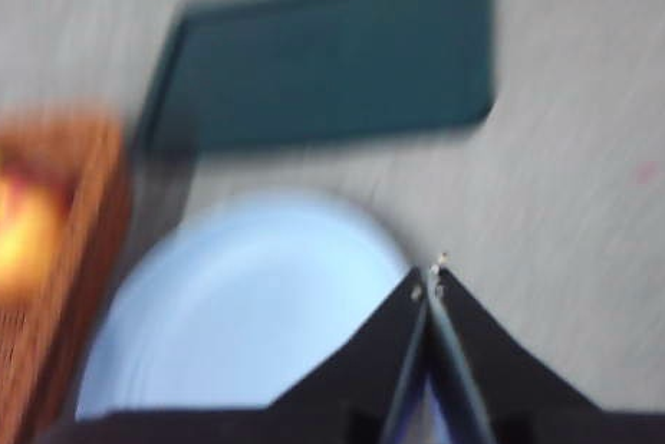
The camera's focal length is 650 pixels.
The lateral correction needed for the plate at (260, 289) is to the left.
The in-plane displacement between the gripper axis and the basket weave at (20, 355) amounts to 21.6 cm left and 15.0 cm down.
In the pointing direction, the distance still to close between the jaws and the basket weave at (20, 355) is 16.9 cm.
In the eye-in-hand camera, the up/down gap between the gripper's aim and the plate at (260, 289) is 14.2 cm down.
Counting only the direction the gripper points, the plate at (260, 289) is ahead of the jaw tips by 22.0 cm.
